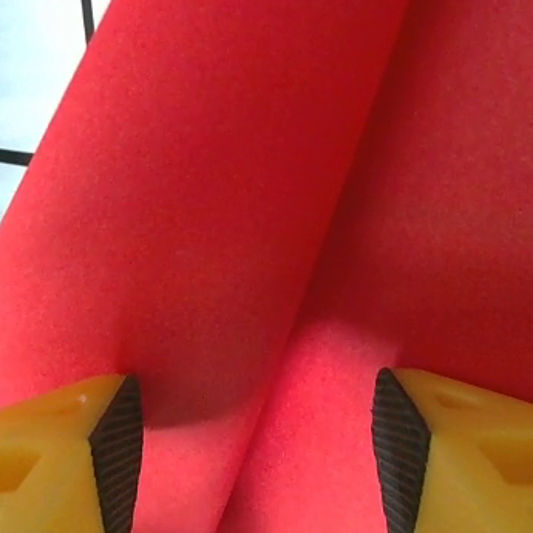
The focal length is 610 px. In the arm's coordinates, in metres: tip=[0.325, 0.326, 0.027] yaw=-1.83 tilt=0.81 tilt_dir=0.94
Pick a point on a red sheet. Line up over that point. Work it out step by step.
Red sheet: pixel (158, 241)
Where the gripper would land: (258, 403)
Gap right in the image ≈ -0.008 m
Gap up in the image ≈ 0.027 m
Image right, in the arm's axes = (cos(yaw), sin(yaw)) = (cos(-1.83), sin(-1.83)) = (-0.256, -0.967)
Image up, in the arm's axes = (-sin(yaw), cos(yaw)) = (0.967, -0.256)
Move = gap right × image right + gap up × image up = -0.008 × (-0.256, -0.967) + 0.027 × (0.967, -0.256) = (0.028, 0.001) m
Goal = tip + move = (0.325, 0.326) + (0.028, 0.001) = (0.353, 0.327) m
Distance to move = √(0.028² + 0.001²) = 0.028 m
Already lined up (within 0.02 m)? 0.028 ≥ 0.02, so no
